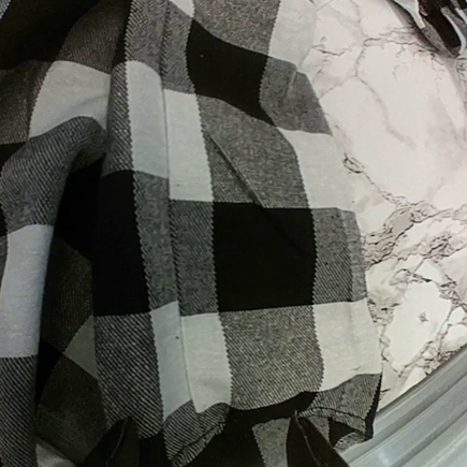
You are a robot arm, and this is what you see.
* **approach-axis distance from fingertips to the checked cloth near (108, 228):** 3 centimeters
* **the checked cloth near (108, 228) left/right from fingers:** Left: 3 centimeters
